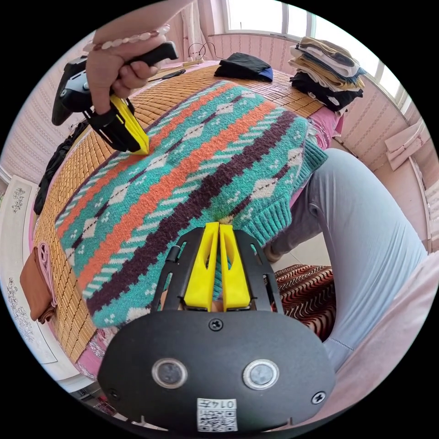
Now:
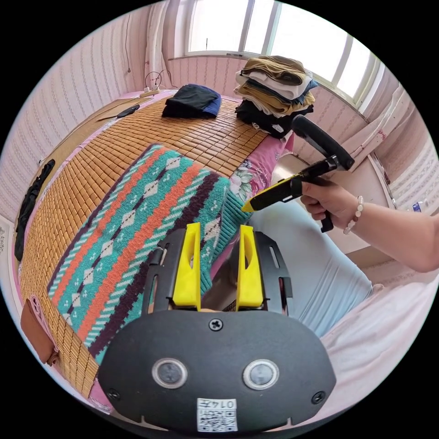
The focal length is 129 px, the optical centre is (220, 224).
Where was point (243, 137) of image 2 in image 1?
[302, 101]
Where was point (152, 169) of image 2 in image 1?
[225, 94]
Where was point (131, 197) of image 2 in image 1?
[200, 113]
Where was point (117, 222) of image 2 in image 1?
[177, 136]
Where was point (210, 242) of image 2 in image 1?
[294, 168]
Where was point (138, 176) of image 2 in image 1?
[208, 98]
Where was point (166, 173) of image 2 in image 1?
[242, 99]
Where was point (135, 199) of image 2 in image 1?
[204, 115]
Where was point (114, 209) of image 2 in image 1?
[174, 124]
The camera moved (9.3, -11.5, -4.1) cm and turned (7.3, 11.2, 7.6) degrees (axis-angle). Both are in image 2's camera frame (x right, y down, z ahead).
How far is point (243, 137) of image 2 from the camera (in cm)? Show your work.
In image 1: (302, 101)
Lens distortion: too large to triangulate
Depth ~ 43.3 cm
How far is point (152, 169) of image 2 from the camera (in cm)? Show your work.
In image 1: (225, 94)
Lens distortion: too large to triangulate
Depth ~ 25.5 cm
